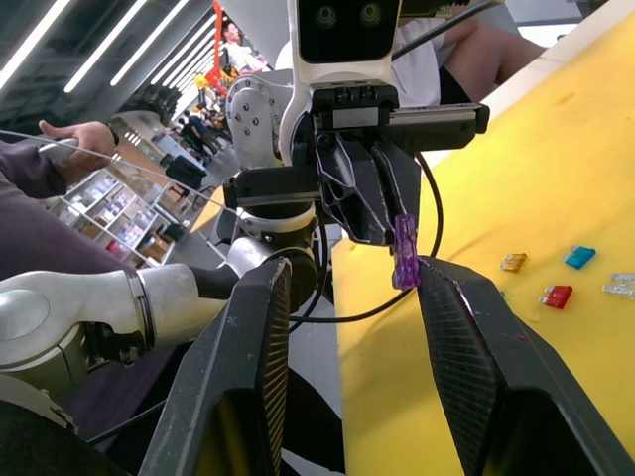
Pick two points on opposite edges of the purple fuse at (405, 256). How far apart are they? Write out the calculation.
Real span ≈ 1.8 cm
Edges: (404, 214), (406, 288)
Span in the image = √((406 − 404)² + (288 − 214)²) = 74 px
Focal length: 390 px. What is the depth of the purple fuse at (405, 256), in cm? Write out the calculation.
Depth = focal length × real span ÷ span in the image = 390 × 1.8 ÷ 74 = 9.5 cm
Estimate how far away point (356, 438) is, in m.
0.320
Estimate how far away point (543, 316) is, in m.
0.269
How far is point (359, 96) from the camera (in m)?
0.158
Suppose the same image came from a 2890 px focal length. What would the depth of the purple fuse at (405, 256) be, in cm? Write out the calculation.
Depth = focal length × real span ÷ span in the image = 2890 × 1.8 ÷ 74 = 70.3 cm
